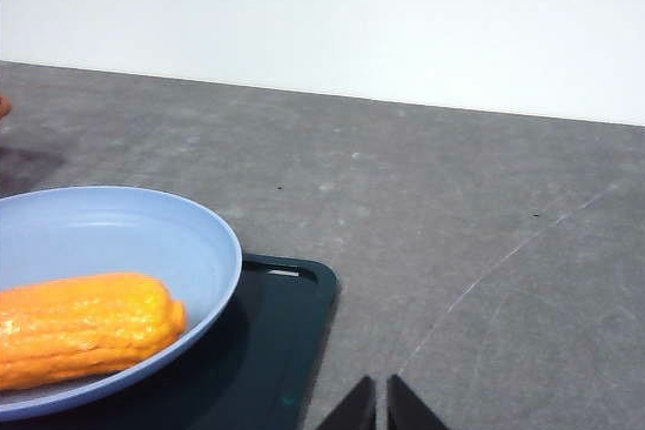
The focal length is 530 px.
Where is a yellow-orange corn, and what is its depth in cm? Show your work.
Location: (88, 324)
Edges: (76, 277), (93, 373)
Size in the image = sqrt((93 - 76)^2 + (373 - 277)^2) = 97 px
Actual size: about 4.7 cm
Depth = focal length * actual size / size in the image = 530 * 4.7 / 97 = 25.7 cm
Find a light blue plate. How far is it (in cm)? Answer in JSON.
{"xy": [72, 230], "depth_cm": 36.1}
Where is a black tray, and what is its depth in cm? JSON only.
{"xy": [219, 412], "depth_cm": 25.2}
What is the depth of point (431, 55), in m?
0.659
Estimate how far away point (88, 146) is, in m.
0.507
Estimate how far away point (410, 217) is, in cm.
43.6
